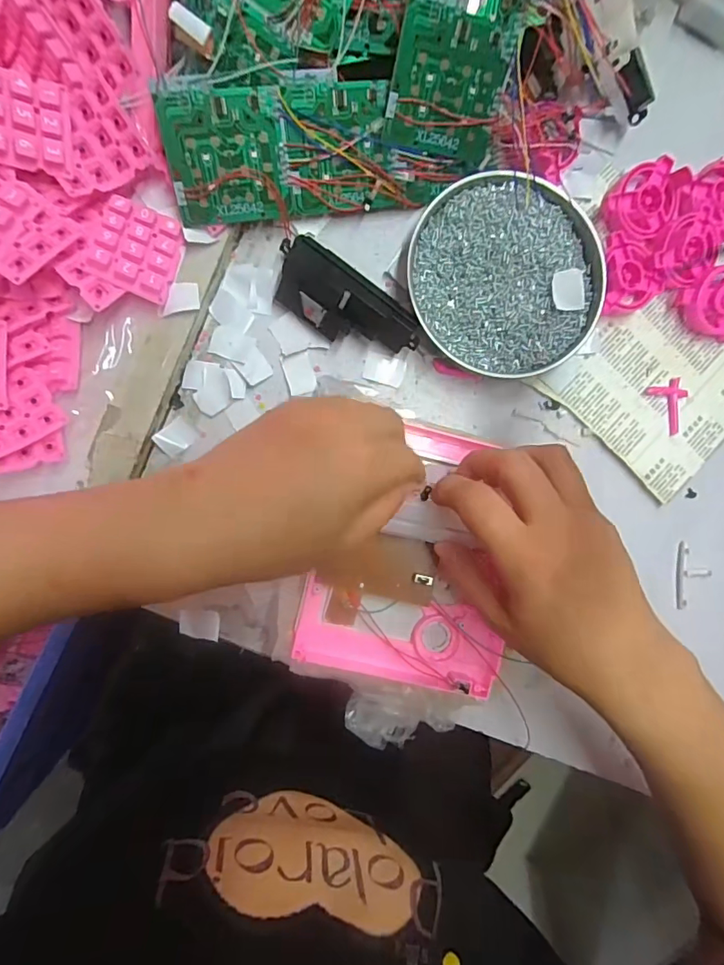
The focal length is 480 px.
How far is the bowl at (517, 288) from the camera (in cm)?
33.6
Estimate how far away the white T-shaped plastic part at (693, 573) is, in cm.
36.4
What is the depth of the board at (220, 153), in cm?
29.6
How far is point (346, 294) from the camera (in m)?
0.32
